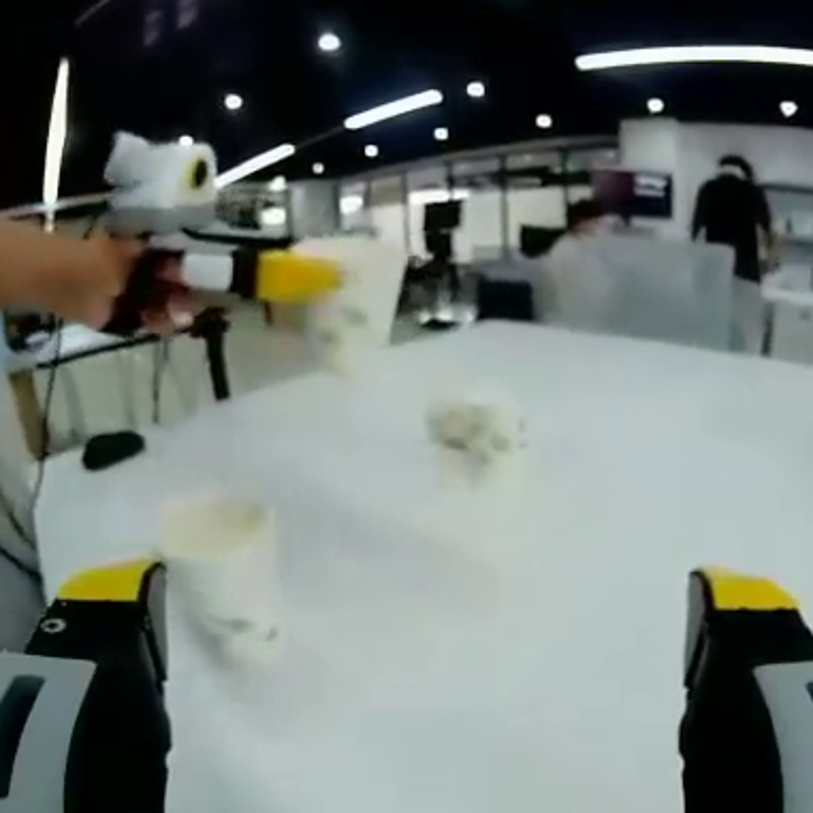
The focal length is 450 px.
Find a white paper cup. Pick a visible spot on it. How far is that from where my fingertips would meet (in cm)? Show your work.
Where the fingertips would meet: at (458, 558), depth ≈ 12.8 cm
White paper cup: at (348, 325), depth ≈ 28.9 cm
Ahead = object depth − fingertip depth = 28.9 − 12.8 = 16.1 cm
Right of the fingertips ≈ -5.8 cm
Down from the fingertips ≈ -8.7 cm
Distance = √(ahead² + right² + down²) = √(16.1² + (-5.8)² + (-8.7)²) = 19.2 cm
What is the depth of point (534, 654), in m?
0.23
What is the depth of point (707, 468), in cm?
42.3
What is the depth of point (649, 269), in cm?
103.9
